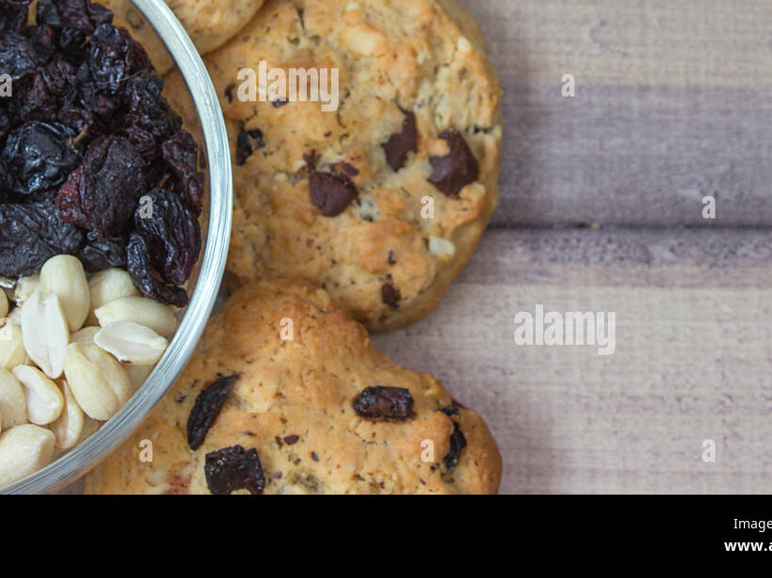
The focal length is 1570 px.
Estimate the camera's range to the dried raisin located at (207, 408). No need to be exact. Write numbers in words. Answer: twenty-nine centimetres
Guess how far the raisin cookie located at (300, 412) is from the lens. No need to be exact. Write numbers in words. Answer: twenty-nine centimetres
